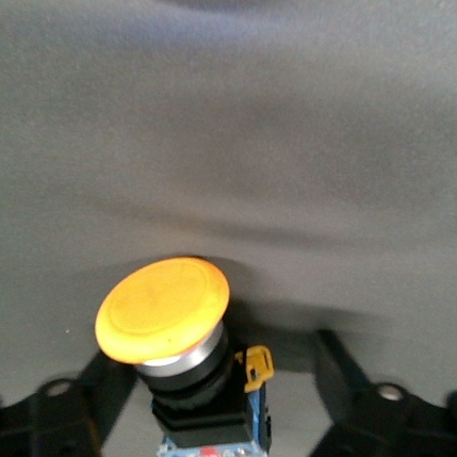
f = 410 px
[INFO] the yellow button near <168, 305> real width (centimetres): 4
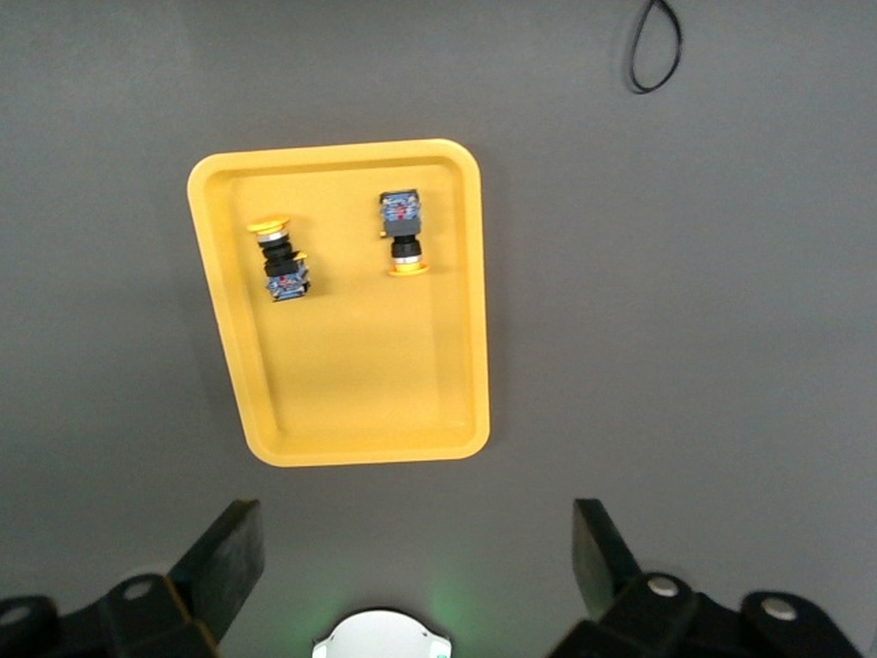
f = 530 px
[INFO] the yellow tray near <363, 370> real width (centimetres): 27
